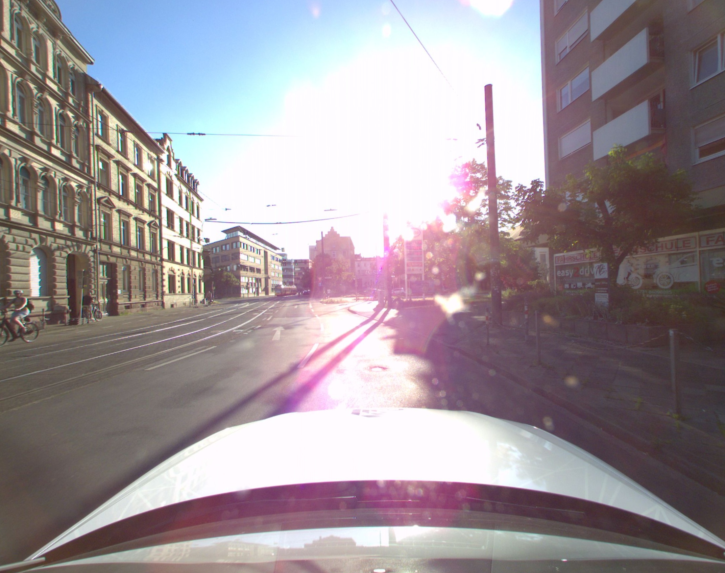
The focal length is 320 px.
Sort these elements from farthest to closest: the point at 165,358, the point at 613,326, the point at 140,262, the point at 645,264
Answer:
the point at 140,262 → the point at 645,264 → the point at 165,358 → the point at 613,326

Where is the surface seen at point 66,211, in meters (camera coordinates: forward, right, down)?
(20.01, -17.87, -4.47)

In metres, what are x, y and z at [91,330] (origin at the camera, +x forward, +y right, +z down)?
(17.36, -14.25, 2.28)

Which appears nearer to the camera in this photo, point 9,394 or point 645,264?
point 9,394

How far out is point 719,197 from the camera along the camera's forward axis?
9.34 metres

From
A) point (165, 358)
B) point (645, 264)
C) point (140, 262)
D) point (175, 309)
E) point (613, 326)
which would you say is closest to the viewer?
point (613, 326)

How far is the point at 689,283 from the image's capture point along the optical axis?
1146cm

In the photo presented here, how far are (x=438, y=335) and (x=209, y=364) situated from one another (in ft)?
22.1

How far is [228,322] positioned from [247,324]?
246cm

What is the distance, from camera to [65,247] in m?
19.3

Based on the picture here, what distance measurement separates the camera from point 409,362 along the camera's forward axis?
6.79m

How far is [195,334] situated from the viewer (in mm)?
12934

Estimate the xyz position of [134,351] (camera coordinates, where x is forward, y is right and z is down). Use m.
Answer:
(9.26, -6.41, 1.82)

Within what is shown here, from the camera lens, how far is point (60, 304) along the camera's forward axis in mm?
18678

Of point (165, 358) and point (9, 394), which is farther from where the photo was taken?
point (165, 358)

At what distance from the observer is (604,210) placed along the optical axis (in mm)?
10580

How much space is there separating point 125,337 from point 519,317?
1508cm

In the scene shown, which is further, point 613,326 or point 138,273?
point 138,273

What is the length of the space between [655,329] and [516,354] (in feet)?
9.70

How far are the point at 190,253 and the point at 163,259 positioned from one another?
9.38m

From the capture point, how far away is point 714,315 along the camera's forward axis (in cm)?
714

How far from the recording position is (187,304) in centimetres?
4032

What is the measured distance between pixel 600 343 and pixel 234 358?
27.8 ft
